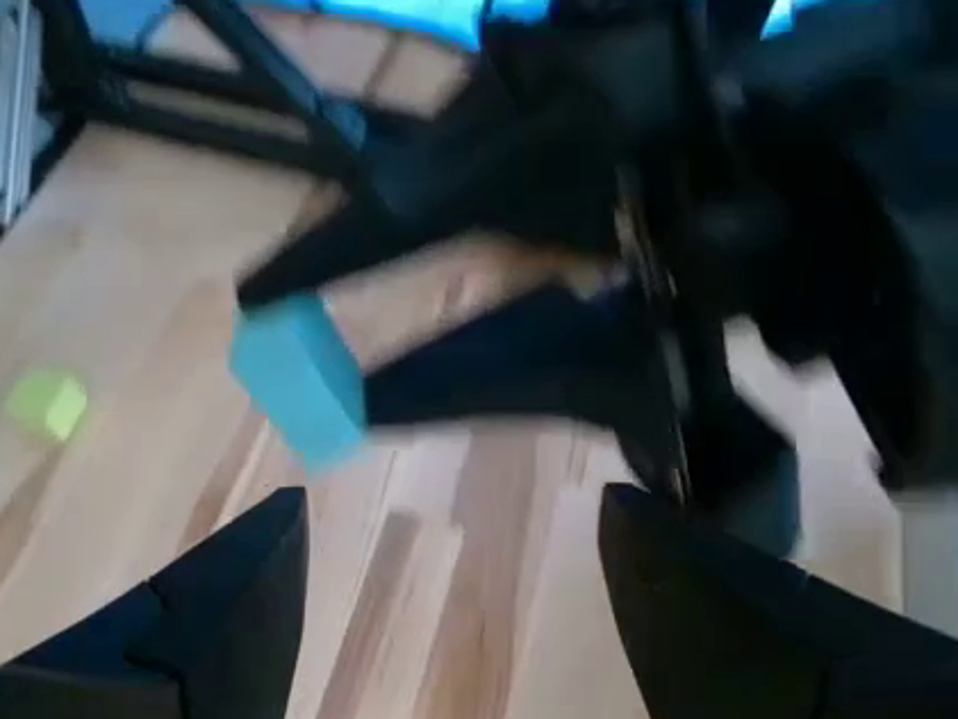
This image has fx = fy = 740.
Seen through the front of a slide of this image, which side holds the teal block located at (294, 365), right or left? left
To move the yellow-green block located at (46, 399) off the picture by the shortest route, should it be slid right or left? left
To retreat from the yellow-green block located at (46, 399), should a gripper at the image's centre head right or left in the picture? right
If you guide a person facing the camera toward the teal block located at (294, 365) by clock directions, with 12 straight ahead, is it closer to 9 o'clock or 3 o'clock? 3 o'clock
